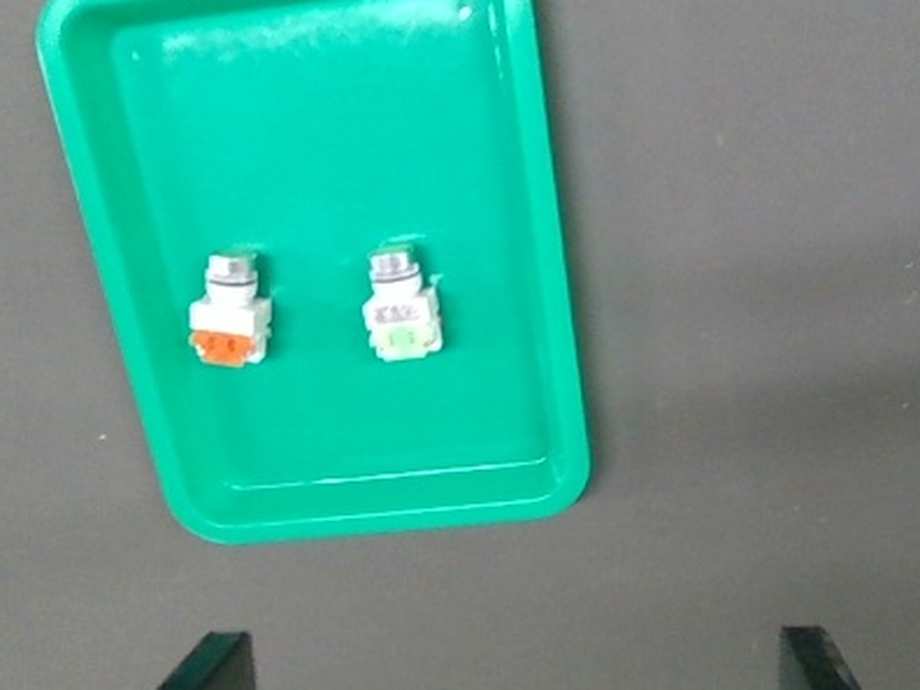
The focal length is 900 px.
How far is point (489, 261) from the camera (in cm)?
52.6
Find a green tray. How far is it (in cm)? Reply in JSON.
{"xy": [319, 108], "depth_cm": 50.3}
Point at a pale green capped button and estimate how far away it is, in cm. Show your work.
Pixel: (403, 314)
Edge pixels: (391, 248), (410, 358)
Apparent size = sqrt((410 - 391)^2 + (358 - 248)^2) = 112 px
Actual size: about 6.3 cm
Distance from the camera = focal length * actual size / apparent size = 900 * 6.3 / 112 = 50.6 cm
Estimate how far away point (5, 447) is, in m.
0.577
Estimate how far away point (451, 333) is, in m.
0.541
